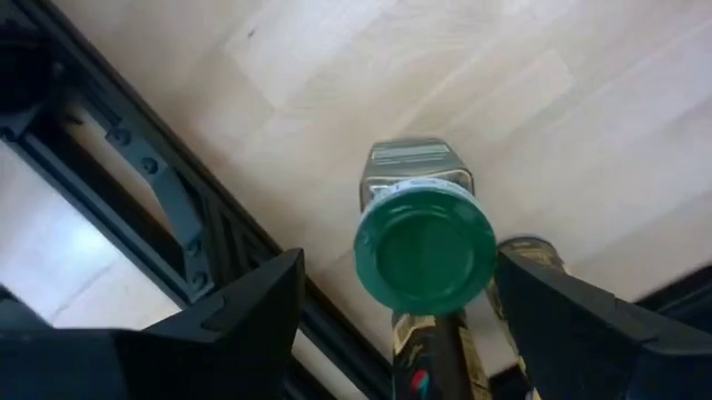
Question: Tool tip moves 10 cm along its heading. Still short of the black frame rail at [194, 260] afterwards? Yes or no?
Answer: No

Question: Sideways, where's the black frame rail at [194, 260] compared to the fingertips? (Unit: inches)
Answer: 3.8 in to the left

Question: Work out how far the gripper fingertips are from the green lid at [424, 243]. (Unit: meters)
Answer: About 0.012 m

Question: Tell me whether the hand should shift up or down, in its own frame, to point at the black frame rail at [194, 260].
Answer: Down

